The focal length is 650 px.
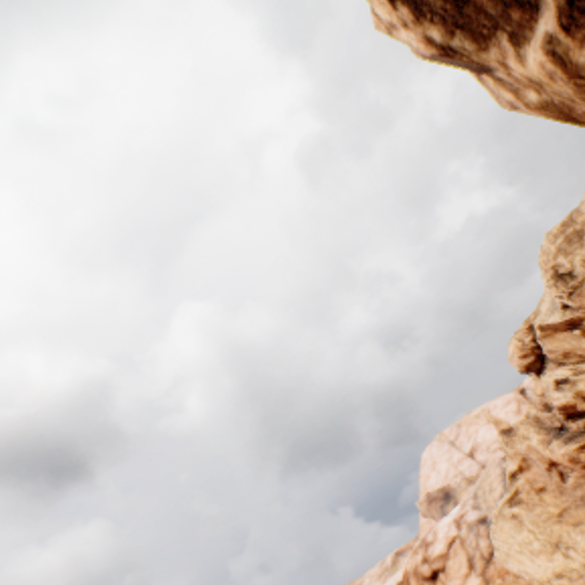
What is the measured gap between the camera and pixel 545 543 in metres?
52.3

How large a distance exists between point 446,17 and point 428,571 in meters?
76.2

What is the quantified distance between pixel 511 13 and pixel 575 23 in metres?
0.91

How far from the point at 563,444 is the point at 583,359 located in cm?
776

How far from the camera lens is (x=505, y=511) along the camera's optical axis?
56189 millimetres

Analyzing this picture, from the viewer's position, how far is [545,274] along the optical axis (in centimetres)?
3539

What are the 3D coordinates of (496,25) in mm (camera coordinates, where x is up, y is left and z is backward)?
(3236, -2462, -8165)

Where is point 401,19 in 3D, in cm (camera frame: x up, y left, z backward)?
(367, -144, -897)

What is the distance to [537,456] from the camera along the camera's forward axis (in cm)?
5040

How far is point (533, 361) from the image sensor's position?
45.6m

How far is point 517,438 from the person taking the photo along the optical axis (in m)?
51.9

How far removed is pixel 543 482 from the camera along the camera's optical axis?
170ft

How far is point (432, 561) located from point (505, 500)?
75.3ft

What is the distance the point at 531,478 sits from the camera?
172 feet

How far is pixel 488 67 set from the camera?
8598 millimetres

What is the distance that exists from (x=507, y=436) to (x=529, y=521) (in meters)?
7.11

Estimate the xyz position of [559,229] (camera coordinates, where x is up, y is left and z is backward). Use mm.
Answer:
(3345, -14488, -36505)
